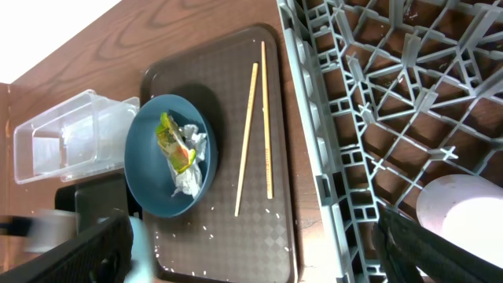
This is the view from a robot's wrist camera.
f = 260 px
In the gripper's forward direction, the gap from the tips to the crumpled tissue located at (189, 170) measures 27.7 centimeters.
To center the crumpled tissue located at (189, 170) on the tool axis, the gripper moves 9.8 centimeters to the left and 14.1 centimeters down.
